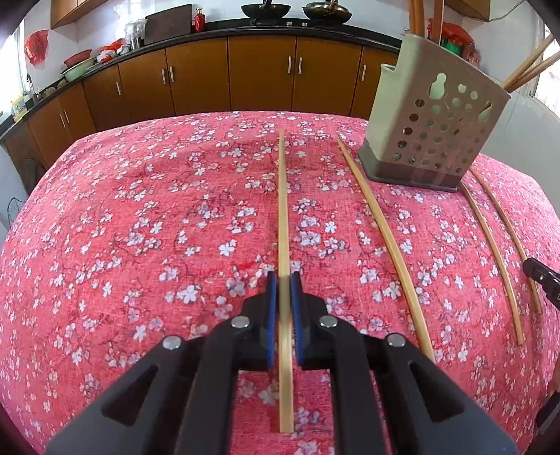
### In this picture, how far from the camera is the perforated utensil holder located at <438, 121>?
(A) 23.0 centimetres
(B) 8.2 centimetres
(C) 4.9 centimetres
(D) 13.7 centimetres
D

### How far apart are the chopstick located at <283, 214> and the perforated utensil holder located at <438, 121> in real space, point to point?
(A) 8.1 centimetres
(B) 15.8 centimetres
(C) 4.1 centimetres
B

### Could you figure out which of the chopstick located at <283, 214> and pixel <386, 186> is farther away?
(A) pixel <386, 186>
(B) the chopstick located at <283, 214>
A

### Camera-to-pixel <336, 91> range?
(A) 112.4 centimetres
(B) 53.9 centimetres
A

### Is pixel <130, 94> nearer the camera than pixel <300, 280>, or is it the reverse?
(A) pixel <300, 280>
(B) pixel <130, 94>
A

